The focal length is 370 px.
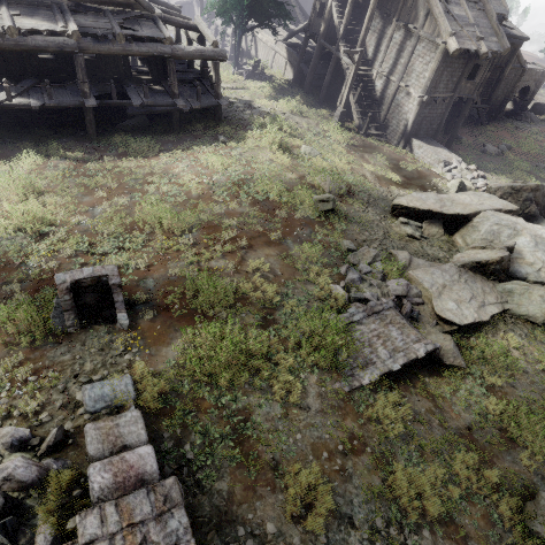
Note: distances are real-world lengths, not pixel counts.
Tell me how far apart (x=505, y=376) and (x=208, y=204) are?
11.3 metres

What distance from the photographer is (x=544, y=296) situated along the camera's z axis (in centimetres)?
1231

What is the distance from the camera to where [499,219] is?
15.3m

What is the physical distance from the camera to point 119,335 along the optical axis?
853 centimetres

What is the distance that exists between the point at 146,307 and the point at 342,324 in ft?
16.4

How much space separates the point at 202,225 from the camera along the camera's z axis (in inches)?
498

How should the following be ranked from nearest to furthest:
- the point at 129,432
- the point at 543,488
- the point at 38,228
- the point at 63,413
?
the point at 129,432 < the point at 63,413 < the point at 543,488 < the point at 38,228

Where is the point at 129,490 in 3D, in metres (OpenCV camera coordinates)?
(-2.00, 3.06, 5.06)

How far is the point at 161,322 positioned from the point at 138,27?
639 inches

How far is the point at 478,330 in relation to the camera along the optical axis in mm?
11834

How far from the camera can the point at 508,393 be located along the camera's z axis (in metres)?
9.82

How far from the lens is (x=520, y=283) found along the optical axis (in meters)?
12.8

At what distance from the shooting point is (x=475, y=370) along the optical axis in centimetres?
1034

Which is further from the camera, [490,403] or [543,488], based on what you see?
[490,403]

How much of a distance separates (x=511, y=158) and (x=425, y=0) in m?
13.5

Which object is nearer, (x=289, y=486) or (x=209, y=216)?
(x=289, y=486)

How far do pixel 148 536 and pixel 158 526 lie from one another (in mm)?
147

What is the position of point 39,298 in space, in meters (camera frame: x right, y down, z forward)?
(-5.88, 0.68, 9.42)

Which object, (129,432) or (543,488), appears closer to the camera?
(129,432)

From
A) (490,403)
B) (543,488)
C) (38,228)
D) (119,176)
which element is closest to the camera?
(543,488)

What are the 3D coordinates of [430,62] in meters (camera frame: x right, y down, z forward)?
(9.78, -12.87, 23.05)

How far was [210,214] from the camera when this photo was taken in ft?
43.1

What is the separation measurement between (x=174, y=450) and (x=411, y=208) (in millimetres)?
14115
